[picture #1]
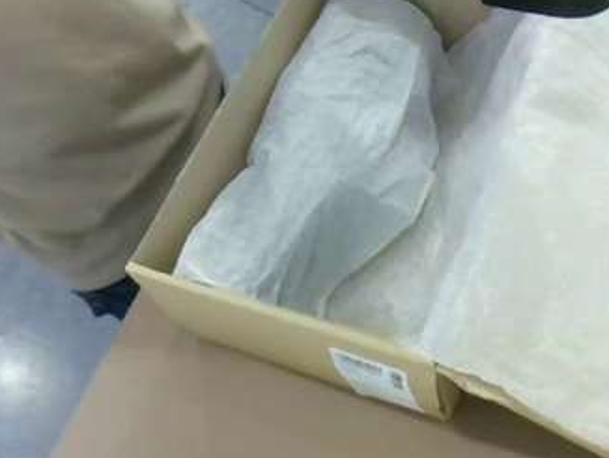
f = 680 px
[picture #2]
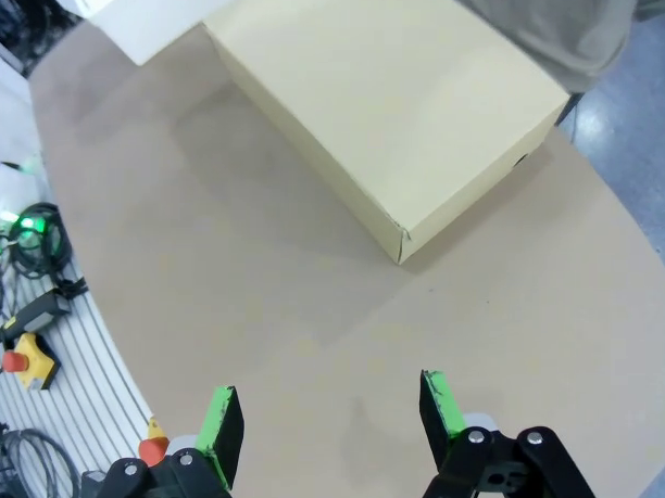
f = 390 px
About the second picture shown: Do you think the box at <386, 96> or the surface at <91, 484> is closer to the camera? Comparing the box at <386, 96> and the surface at <91, 484>, the smaller distance from the camera belongs to the box at <386, 96>.
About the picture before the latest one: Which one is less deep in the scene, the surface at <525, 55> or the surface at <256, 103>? Of the surface at <525, 55> and the surface at <256, 103>, the shallower in depth is the surface at <525, 55>.
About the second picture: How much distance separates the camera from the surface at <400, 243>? The image puts the surface at <400, 243> at a depth of 327 millimeters.
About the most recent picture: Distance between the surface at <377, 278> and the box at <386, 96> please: The segment joining the surface at <377, 278> and the box at <386, 96> has a length of 184 millimeters.
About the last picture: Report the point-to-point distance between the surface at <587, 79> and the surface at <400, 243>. The actual distance between the surface at <587, 79> and the surface at <400, 243> is close to 500 millimeters.
